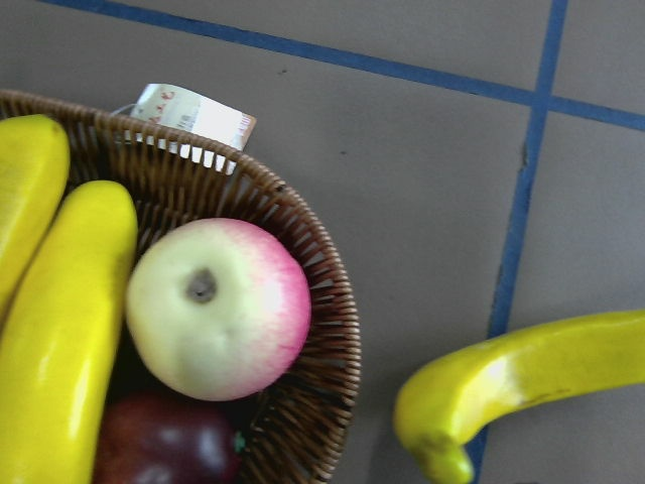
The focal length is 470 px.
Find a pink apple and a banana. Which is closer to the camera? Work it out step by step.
Pink apple: at (218, 303), depth ≈ 17.6 cm
Banana: at (518, 370), depth ≈ 22.2 cm
Comparison: 17.6 < 22.2
Closer to the camera: pink apple
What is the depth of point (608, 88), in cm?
28.2
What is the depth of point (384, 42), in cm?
28.8
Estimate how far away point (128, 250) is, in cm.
20.1
